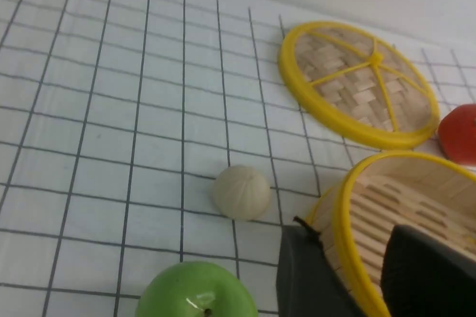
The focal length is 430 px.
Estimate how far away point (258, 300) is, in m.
0.35
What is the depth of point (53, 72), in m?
0.44
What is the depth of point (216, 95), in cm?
49.4
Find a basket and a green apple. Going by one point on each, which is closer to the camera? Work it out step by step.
Basket: pixel (353, 80), depth ≈ 54.3 cm
Green apple: pixel (195, 289), depth ≈ 26.5 cm
Comparison: 26.5 < 54.3
Answer: green apple
